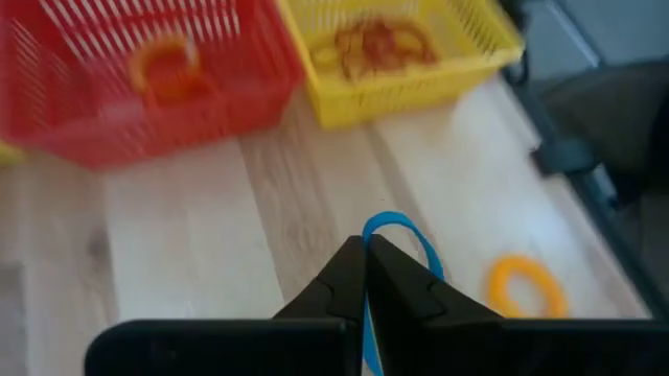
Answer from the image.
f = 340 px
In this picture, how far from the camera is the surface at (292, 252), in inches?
Estimated at 8.3 in.
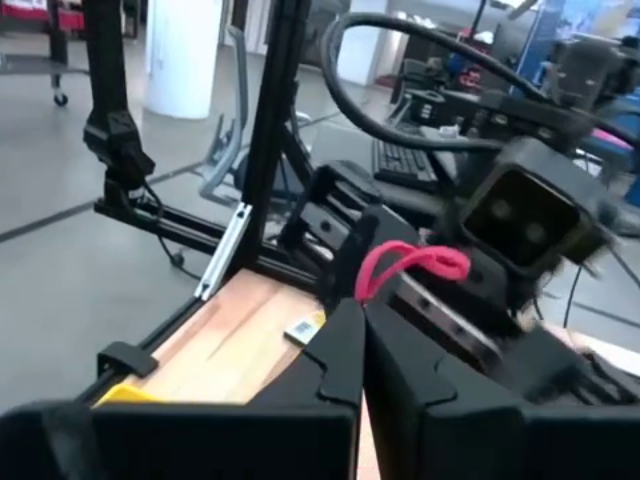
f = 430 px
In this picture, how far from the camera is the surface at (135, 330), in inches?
Estimated at 65.2 in.
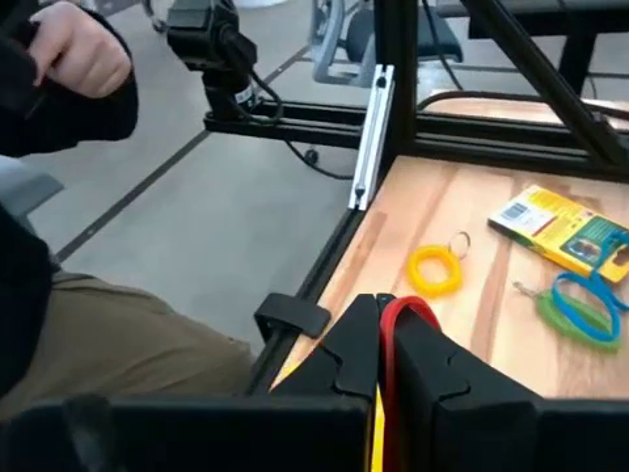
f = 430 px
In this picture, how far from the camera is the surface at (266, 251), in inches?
Estimated at 63.5 in.
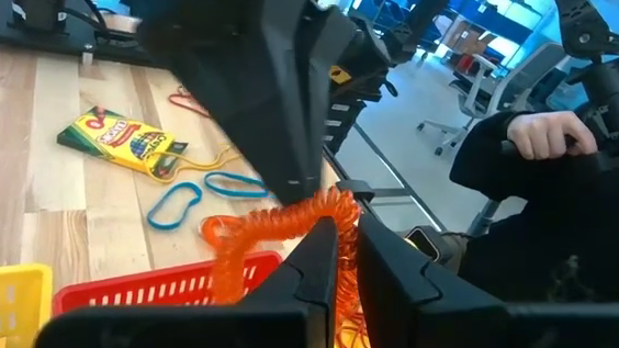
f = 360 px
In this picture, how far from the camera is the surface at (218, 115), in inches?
Estimated at 5.0 in.
